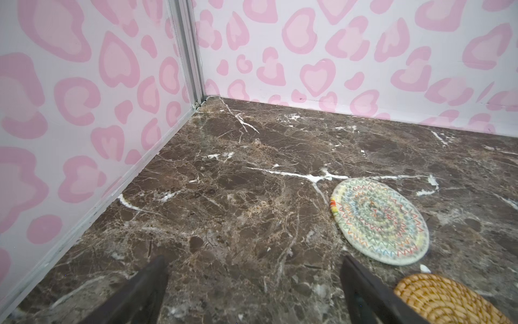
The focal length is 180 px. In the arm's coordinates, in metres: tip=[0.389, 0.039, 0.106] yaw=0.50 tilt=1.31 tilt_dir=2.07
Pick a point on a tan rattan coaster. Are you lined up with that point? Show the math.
Tan rattan coaster: pixel (441, 299)
Spot straight below the gripper: (249, 313)
Error right in the image ≈ 0.173 m
Error up in the image ≈ 0.007 m
Image right, in the arm's axes = (cos(yaw), sin(yaw)) = (cos(0.50), sin(0.50)) = (0.878, 0.479)
Image up, in the arm's axes = (-sin(yaw), cos(yaw)) = (-0.479, 0.878)
Move = error right × image right + error up × image up = 0.173 × (0.878, 0.479) + 0.007 × (-0.479, 0.878) = (0.149, 0.089) m
Goal = tip + move = (0.389, 0.039) + (0.149, 0.089) = (0.538, 0.128) m
Distance to move = √(0.149² + 0.089²) = 0.174 m
Lined up (within 0.02 m)? 0.174 ≥ 0.02, so no
